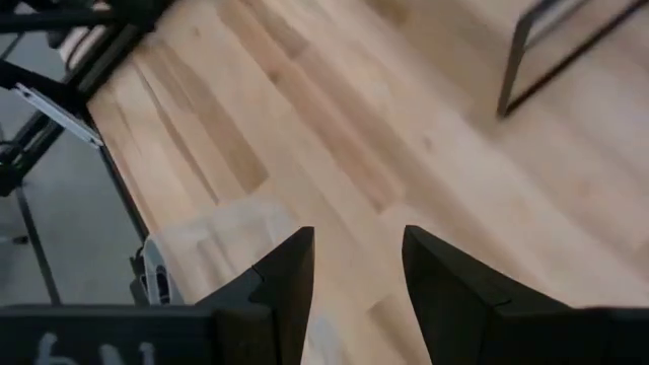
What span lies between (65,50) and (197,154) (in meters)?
0.455

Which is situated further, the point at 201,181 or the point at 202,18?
the point at 202,18

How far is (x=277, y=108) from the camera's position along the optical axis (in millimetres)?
495

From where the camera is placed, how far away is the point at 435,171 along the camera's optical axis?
0.398 meters

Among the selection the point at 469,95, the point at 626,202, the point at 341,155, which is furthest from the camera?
the point at 341,155

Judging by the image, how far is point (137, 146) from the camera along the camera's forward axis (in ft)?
1.952

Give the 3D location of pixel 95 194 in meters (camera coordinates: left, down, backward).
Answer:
(1.351, 0.047, -1.888)

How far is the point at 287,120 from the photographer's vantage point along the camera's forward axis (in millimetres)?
486

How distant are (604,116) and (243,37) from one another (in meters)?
0.504

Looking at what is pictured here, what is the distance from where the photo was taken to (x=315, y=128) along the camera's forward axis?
46.7 centimetres

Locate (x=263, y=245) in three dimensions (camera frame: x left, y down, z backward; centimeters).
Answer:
(9.5, 8.5, -46.8)

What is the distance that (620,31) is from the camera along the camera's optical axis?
13.75 inches

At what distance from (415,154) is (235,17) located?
0.389 meters

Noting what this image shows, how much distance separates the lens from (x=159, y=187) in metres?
0.560

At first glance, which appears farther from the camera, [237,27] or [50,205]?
[50,205]

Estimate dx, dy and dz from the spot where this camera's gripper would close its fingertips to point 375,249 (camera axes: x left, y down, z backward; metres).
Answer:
(-0.046, 0.060, -0.301)

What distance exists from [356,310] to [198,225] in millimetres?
278

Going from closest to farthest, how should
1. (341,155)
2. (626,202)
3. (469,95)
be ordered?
(626,202) < (469,95) < (341,155)

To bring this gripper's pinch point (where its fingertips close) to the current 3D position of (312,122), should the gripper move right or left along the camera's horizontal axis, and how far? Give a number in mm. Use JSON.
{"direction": "left", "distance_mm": 35}

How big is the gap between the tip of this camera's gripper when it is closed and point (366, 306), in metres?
0.323

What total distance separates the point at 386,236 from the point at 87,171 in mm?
2161

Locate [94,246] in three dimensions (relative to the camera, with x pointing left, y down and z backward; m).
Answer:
(1.310, 0.338, -1.822)

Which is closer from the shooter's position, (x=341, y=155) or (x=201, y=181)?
(x=341, y=155)

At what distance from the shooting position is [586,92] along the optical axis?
35.3 cm

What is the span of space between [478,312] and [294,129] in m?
0.439

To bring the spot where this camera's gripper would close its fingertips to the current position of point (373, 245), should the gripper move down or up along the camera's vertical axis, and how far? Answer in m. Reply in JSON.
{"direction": "down", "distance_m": 0.056}

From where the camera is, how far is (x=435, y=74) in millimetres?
416
